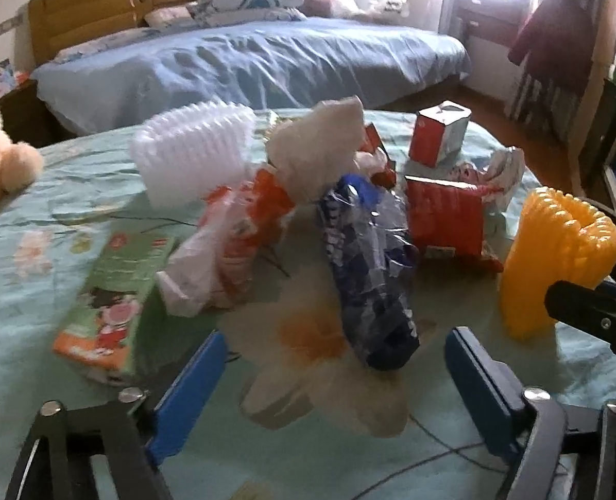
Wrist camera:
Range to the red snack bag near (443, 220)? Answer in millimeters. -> 163 mm
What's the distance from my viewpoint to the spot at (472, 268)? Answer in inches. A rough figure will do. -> 8 in
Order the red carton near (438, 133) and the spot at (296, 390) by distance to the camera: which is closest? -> The spot at (296, 390)
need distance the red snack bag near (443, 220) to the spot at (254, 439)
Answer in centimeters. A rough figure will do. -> 15 cm
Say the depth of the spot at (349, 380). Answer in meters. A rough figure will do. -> 0.14 m
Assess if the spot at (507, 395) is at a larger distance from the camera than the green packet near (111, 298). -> No
